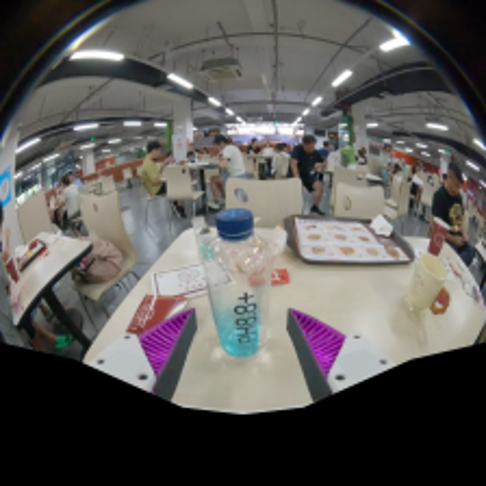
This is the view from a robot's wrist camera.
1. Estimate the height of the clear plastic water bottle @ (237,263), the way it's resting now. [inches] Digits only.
8.0
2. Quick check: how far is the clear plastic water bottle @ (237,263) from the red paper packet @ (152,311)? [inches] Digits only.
7.8
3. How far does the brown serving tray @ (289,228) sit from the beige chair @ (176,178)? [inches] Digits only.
72.4
